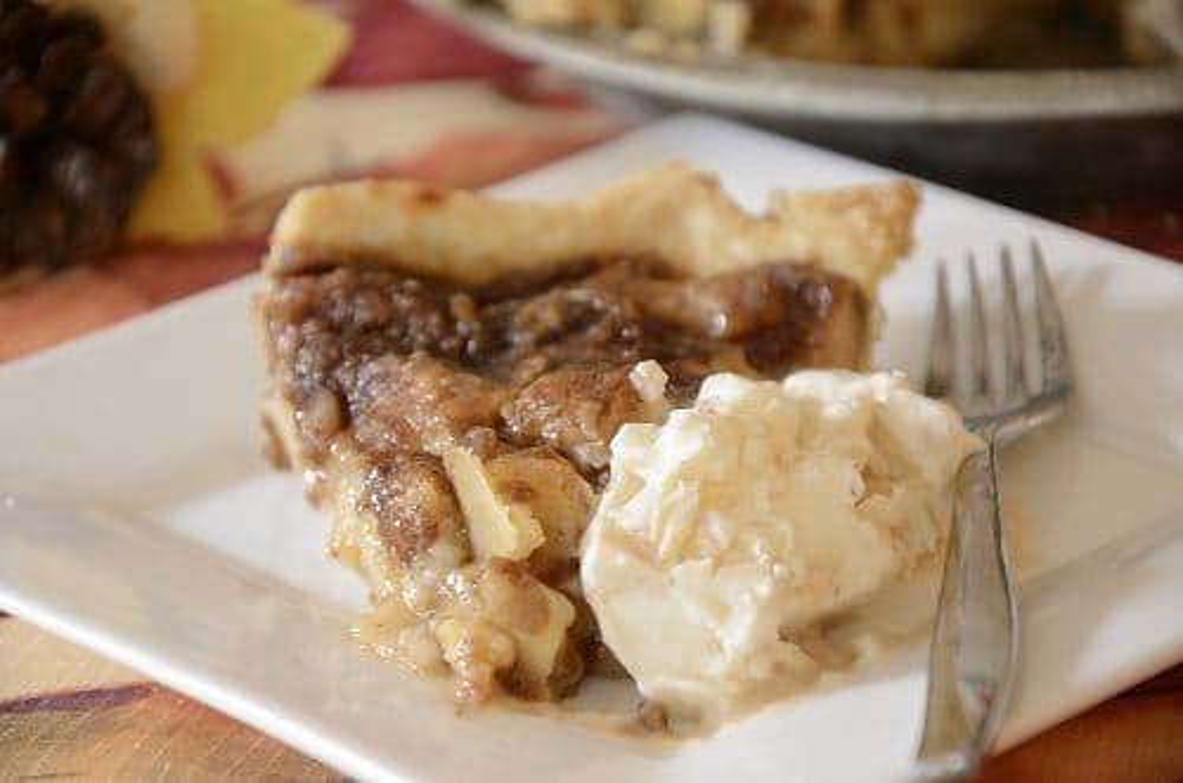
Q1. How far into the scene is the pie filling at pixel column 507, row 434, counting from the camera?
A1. Roughly 16.4 inches.

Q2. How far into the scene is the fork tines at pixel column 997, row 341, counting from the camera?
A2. Roughly 18.8 inches.

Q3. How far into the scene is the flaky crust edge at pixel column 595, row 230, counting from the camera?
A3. Roughly 18.7 inches.

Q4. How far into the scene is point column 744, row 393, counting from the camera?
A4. Roughly 15.7 inches.

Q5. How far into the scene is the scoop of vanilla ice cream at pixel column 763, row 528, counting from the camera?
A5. Roughly 15.2 inches.

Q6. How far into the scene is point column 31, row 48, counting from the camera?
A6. Roughly 22.1 inches.

